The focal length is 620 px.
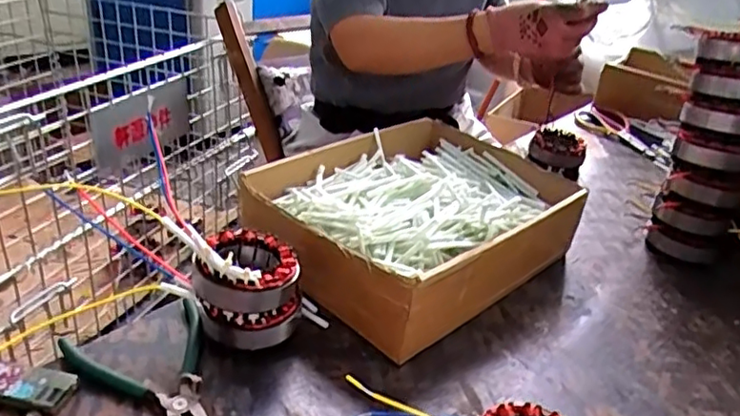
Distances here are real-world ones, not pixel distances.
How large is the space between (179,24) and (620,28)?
3.295ft

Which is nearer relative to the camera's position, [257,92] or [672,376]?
[672,376]

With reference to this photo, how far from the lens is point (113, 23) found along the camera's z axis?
5.035 ft

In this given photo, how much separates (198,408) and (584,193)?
45.1 centimetres

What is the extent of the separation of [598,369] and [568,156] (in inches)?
17.46

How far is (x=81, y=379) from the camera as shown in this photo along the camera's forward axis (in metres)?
0.484

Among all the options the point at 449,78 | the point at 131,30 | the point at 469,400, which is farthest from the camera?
the point at 131,30

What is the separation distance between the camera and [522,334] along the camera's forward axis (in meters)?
0.597

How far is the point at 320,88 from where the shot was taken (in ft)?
3.524

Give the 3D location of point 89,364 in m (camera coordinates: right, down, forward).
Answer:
(-0.228, 0.126, 0.499)

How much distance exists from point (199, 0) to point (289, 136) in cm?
104.9

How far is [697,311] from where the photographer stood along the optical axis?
662mm

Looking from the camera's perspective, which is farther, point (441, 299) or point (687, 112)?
point (687, 112)

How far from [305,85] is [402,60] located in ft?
1.246

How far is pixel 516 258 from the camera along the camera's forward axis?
2.014 feet

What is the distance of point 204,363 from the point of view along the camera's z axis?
519 millimetres

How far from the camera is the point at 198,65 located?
1.299 metres

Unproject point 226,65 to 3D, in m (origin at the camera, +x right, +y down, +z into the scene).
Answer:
(-0.304, -0.302, 1.304)

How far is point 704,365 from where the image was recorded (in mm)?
585

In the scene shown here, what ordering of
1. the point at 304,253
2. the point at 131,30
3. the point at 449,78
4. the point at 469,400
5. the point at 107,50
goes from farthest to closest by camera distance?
the point at 107,50 > the point at 131,30 > the point at 449,78 > the point at 304,253 > the point at 469,400

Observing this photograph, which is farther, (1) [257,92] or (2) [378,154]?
(1) [257,92]

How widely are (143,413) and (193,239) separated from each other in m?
0.137

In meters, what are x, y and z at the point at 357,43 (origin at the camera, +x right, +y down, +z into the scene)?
(-0.018, -0.234, 0.878)
